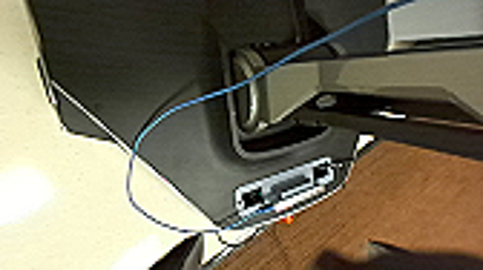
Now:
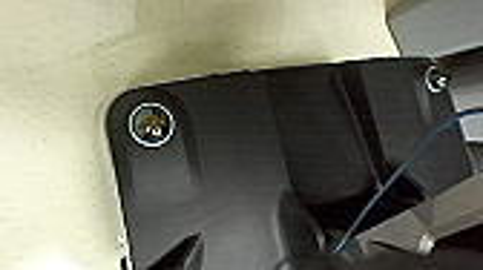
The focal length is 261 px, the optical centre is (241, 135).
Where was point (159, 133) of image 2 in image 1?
out of view
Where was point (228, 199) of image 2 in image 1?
[142, 13]
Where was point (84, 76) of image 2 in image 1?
out of view
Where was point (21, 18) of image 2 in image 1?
out of view
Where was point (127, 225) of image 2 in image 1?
[36, 19]
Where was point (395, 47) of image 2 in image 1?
out of view
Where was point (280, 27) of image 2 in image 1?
out of view
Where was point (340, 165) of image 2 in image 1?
[263, 12]
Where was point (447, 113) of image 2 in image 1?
out of view
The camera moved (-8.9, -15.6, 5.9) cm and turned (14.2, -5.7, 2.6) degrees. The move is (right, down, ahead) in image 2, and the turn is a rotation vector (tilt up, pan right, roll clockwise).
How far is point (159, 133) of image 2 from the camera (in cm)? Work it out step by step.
Match in image 1: out of view, so can't triangulate
Depth by eye ~ 32.6 cm
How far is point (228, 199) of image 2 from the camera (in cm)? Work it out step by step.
Match in image 1: (142, 13)
Lens distortion: small
Corrected for the turn = (142, 13) rotated by (-14.2, 5.7, -2.6) degrees = (173, 91)
Disparity in y = 91 - 199 = -108 px
Pixels from centre = 91 - 135 = -44 px
Depth = (focal length * move down - pixels from centre * move ahead) / disparity = (261 * (-15.6) - (-44) * 5.9) / (-108) = (-4071.6 - (-259.6)) / (-108) = -3812 / (-108) = 35.3 cm
